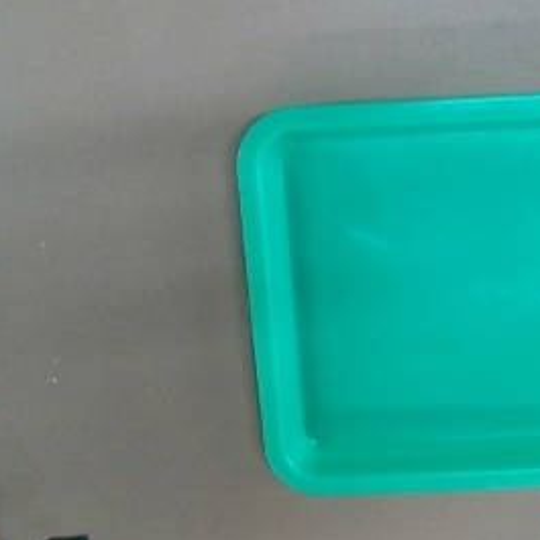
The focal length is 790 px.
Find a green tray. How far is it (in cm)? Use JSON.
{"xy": [508, 292], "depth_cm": 53.0}
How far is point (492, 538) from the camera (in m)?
0.583
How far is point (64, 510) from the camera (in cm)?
58.0
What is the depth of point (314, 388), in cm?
55.1
